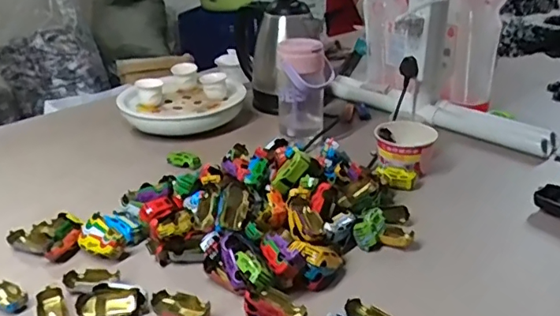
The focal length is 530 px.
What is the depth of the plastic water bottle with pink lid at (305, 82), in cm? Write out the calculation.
Edge pixels: (304, 37), (307, 137)
Actual size ≈ 17.3 cm
Size in pixels = √((307 - 304)² + (137 - 37)²) = 100 px
Distance from the camera = focal length × actual size / size in pixels = 530 × 17.3 / 100 = 91.7 cm
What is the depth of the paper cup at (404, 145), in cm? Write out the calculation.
Edge pixels: (374, 136), (438, 136)
Actual size ≈ 10.4 cm
Size in pixels = 438 - 374 = 64 px
Distance from the camera = focal length × actual size / size in pixels = 530 × 10.4 / 64 = 86.1 cm
